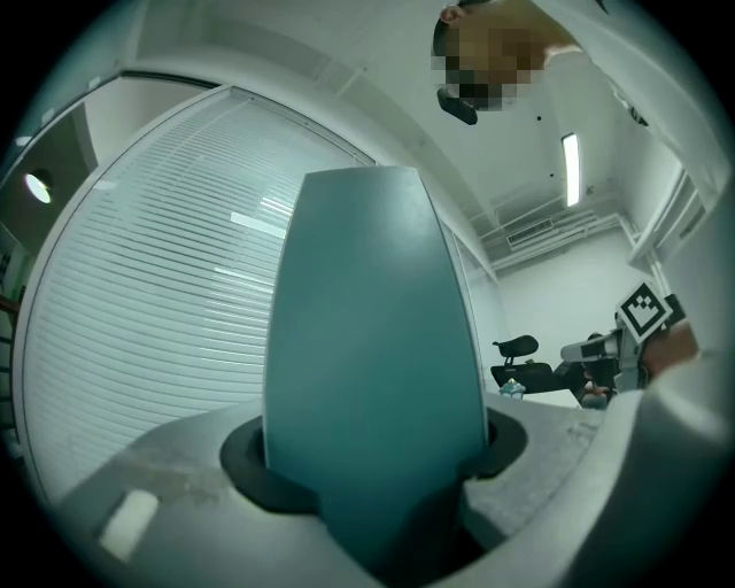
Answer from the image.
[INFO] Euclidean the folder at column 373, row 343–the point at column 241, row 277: 0.5 m
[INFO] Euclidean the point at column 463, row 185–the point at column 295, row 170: 2.5 m
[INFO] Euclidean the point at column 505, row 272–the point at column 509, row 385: 3.6 m
